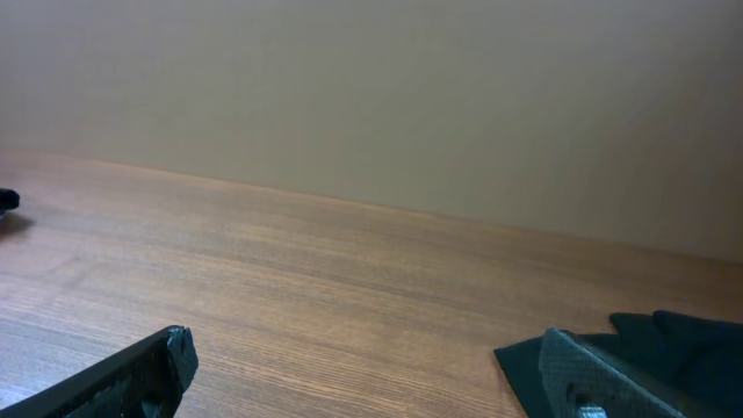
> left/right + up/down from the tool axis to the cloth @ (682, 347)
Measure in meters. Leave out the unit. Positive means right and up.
+0.304, -0.203
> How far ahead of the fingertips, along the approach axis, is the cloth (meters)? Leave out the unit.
0.204
